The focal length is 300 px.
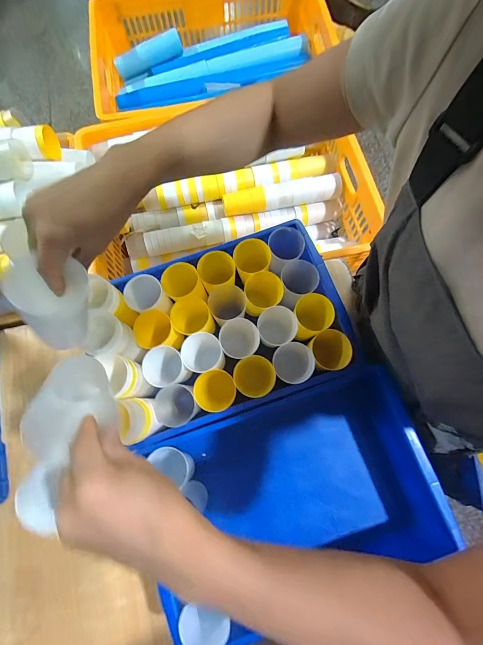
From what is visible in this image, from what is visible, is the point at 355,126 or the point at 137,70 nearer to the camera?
the point at 355,126

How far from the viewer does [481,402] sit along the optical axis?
0.716 ft

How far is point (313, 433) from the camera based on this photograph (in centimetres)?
53.4

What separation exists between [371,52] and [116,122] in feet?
2.270

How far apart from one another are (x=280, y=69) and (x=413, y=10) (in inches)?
35.19

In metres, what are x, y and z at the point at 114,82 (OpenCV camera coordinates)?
(-0.391, -0.736, 0.912)

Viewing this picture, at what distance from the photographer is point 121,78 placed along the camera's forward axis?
3.022ft

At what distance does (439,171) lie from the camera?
0.216 m

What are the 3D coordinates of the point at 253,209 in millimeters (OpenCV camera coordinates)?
(31, -291, 769)

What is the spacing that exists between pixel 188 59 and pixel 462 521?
1880mm

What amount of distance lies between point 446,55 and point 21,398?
746 mm

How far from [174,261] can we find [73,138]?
490 millimetres

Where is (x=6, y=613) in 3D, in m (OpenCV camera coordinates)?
(-0.386, 0.477, 0.488)

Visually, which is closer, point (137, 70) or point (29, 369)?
point (29, 369)

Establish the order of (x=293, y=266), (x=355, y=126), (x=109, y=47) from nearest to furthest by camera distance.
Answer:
(x=355, y=126), (x=293, y=266), (x=109, y=47)

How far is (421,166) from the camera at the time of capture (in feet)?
0.766

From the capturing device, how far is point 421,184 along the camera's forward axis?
0.234m

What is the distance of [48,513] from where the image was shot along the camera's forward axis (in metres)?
0.241

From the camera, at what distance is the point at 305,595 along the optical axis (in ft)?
0.650

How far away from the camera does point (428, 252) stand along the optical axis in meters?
0.226

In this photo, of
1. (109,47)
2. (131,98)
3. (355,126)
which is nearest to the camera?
(355,126)

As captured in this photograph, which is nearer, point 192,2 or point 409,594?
point 409,594

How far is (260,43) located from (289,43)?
0.294ft
